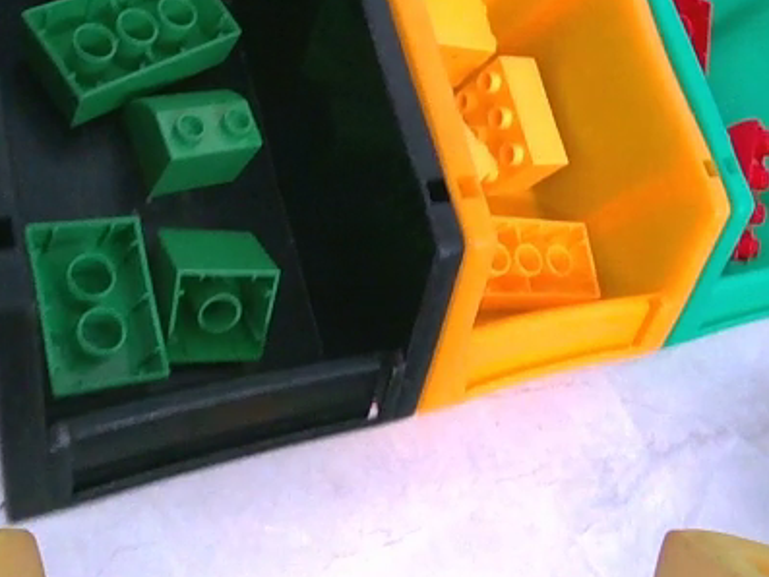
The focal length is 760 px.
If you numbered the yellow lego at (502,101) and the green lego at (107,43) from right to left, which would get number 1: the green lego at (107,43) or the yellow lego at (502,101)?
the yellow lego

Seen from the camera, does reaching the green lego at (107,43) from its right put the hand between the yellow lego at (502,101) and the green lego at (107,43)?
yes

